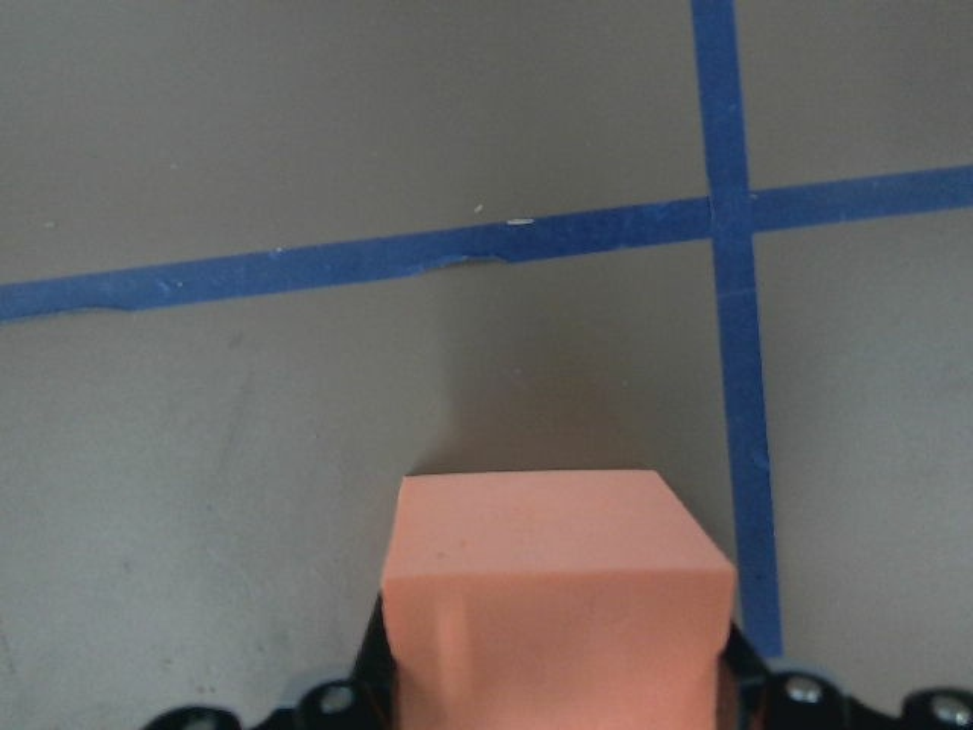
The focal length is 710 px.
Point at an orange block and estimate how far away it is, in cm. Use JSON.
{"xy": [554, 586], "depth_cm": 11.7}
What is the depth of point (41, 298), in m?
0.166
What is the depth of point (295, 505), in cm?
17.5
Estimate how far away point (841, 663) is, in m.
0.186
